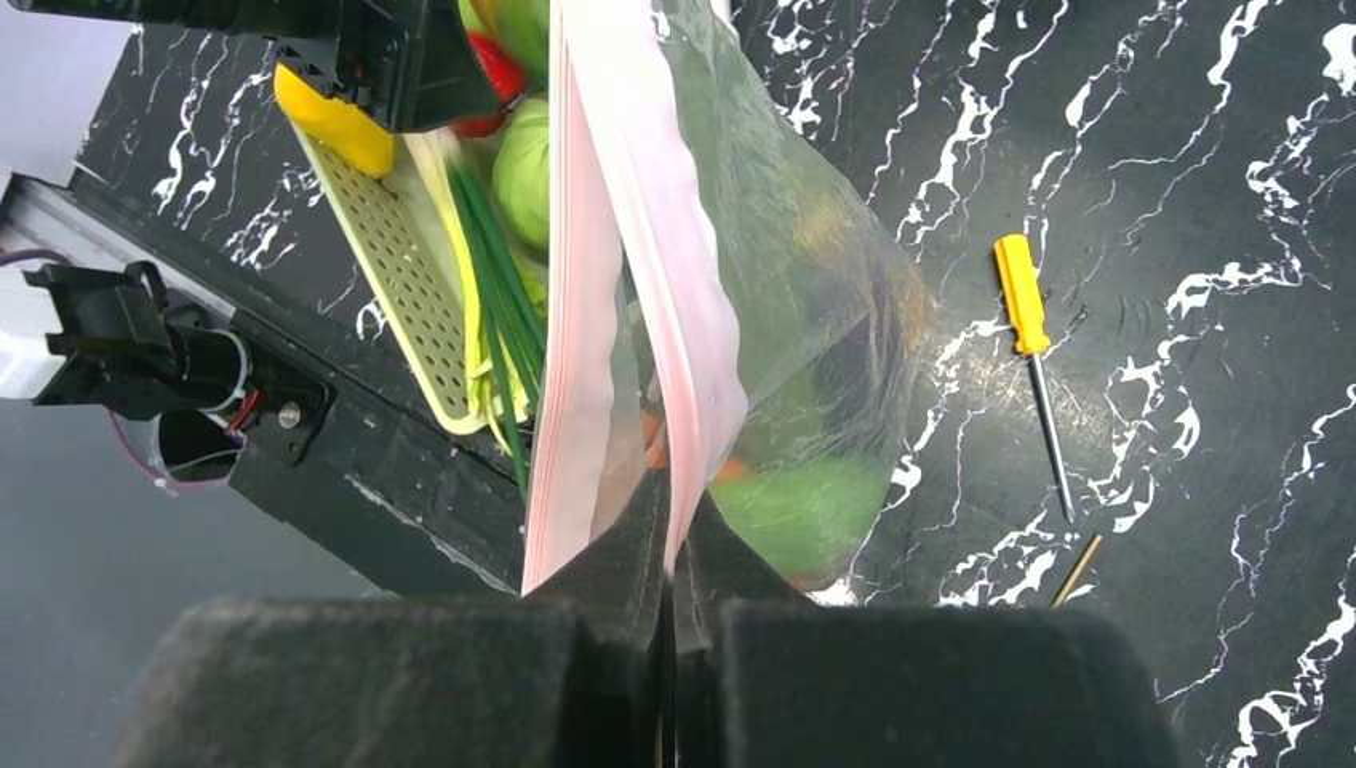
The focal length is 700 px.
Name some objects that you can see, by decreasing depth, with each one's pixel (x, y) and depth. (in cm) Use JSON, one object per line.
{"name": "yellow plastic basket", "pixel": [395, 232], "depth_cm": 47.5}
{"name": "green cabbage", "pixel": [520, 181], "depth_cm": 40.2}
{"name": "yellow screwdriver", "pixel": [1013, 253], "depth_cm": 39.1}
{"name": "green onion", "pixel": [510, 325], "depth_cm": 38.0}

